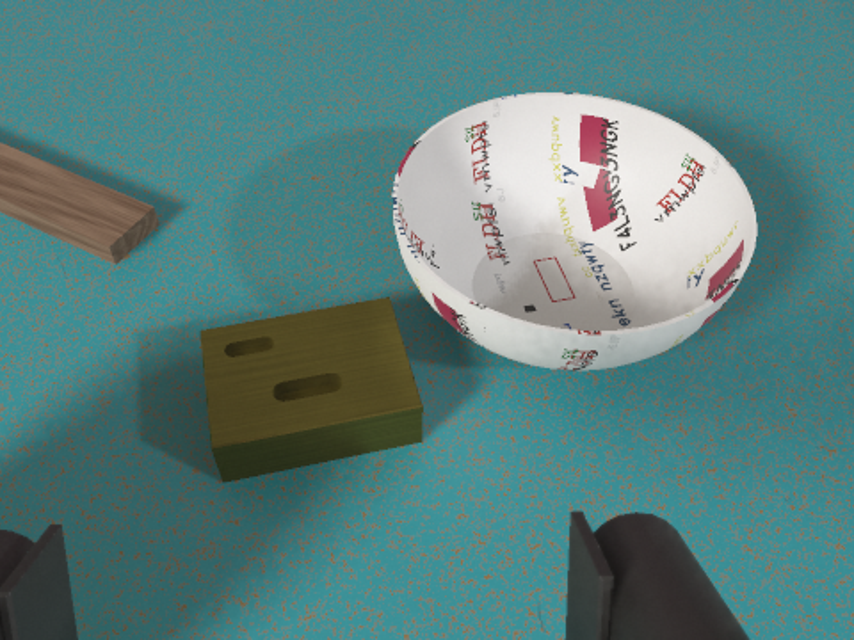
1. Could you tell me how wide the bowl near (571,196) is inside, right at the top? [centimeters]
11.3
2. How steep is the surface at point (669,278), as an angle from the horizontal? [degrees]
42
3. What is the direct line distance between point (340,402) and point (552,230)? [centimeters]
12.1
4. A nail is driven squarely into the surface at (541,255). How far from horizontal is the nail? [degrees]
90
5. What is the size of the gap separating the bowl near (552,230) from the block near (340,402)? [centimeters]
1.0
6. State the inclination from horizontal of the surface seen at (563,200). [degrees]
42
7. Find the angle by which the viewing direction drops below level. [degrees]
50
